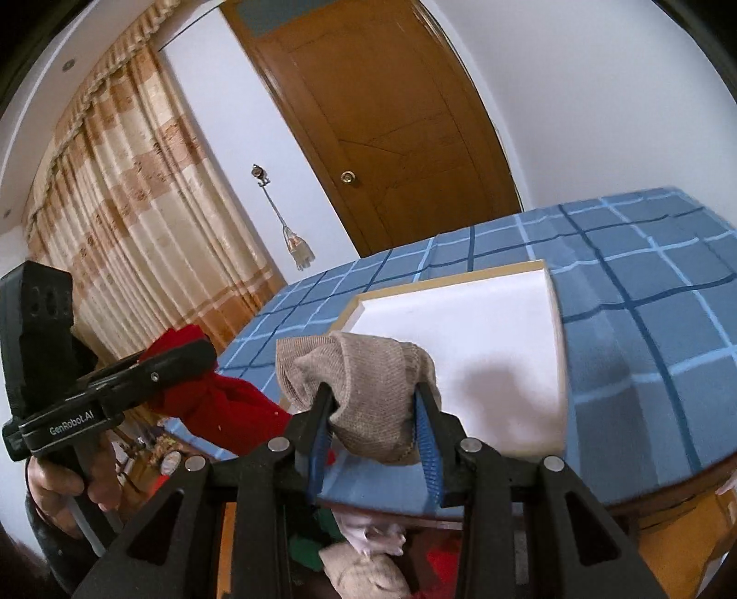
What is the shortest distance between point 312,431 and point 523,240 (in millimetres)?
482

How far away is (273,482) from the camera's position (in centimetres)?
6.1

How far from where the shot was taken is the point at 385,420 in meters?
0.106

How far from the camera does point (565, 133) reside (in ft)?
2.175

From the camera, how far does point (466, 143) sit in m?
1.116

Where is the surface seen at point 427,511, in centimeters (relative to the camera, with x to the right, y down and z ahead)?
(4.2, 14.6, 17.6)

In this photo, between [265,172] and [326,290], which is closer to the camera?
[326,290]

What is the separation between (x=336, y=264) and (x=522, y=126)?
1162 mm

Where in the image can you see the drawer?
(369,553)

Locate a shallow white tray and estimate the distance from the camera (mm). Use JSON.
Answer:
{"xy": [461, 332], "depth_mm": 329}

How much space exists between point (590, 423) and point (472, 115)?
140.0 cm

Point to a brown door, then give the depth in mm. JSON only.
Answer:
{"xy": [392, 138], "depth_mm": 1128}

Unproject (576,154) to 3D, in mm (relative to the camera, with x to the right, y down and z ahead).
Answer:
(713, -570, 676)

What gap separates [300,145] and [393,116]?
0.460m

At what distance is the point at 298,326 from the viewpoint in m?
0.564

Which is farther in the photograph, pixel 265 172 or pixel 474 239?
pixel 265 172

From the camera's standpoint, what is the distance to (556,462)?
63 mm

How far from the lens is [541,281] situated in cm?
31.7

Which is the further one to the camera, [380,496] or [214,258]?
[214,258]

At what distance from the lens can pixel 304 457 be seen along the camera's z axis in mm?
72
